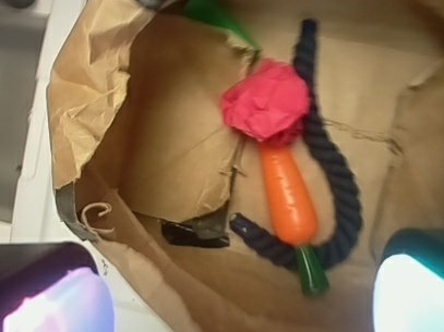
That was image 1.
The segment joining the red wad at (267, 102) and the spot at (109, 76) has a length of 0.083 meters.
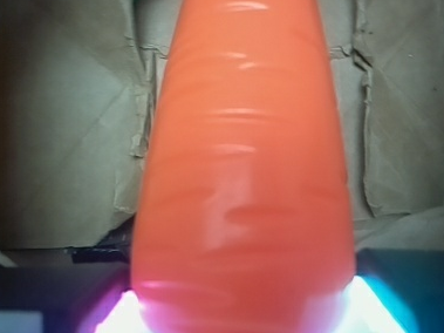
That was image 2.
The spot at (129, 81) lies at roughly 0.185 meters from the camera.
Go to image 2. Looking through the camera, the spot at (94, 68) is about 0.185 meters away.
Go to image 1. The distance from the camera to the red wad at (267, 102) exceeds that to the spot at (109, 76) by 0.025 meters.
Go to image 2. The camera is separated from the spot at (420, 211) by 0.190 meters.
